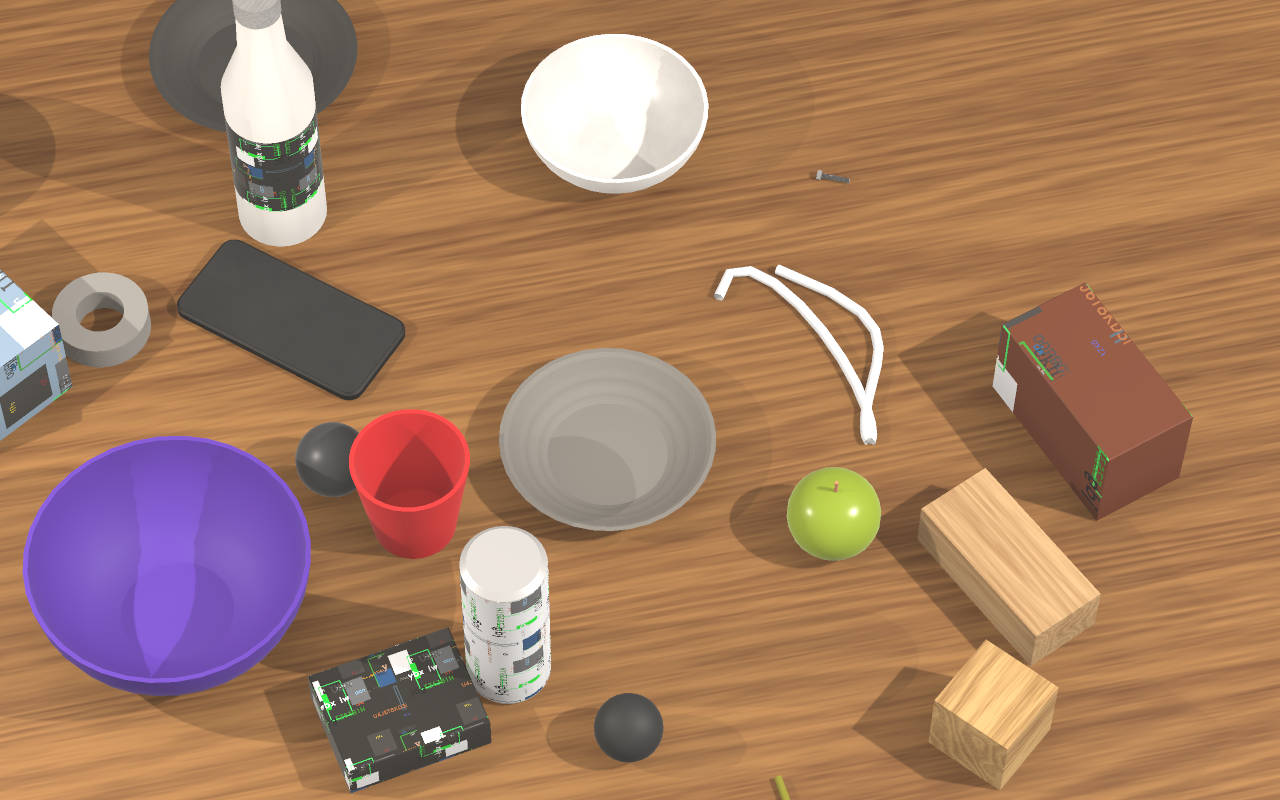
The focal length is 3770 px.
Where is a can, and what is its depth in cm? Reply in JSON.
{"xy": [506, 614], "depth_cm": 225.5}
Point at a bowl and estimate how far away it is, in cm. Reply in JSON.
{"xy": [167, 564], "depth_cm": 240.2}
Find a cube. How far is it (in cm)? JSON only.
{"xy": [992, 714], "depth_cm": 228.9}
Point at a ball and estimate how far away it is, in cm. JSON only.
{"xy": [326, 459], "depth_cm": 239.8}
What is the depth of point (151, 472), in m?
2.392
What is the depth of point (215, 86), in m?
2.613
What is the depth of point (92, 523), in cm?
238.7
